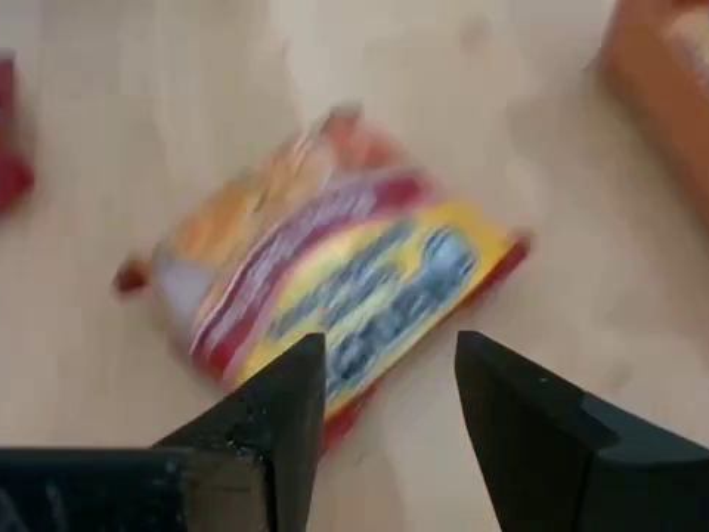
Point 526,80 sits 273 mm from the camera.
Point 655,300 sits 215 mm from the camera.
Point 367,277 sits 178 mm from the camera.
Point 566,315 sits 211 mm from the camera.
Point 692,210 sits 237 mm from the camera.
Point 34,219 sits 226 mm from the camera.
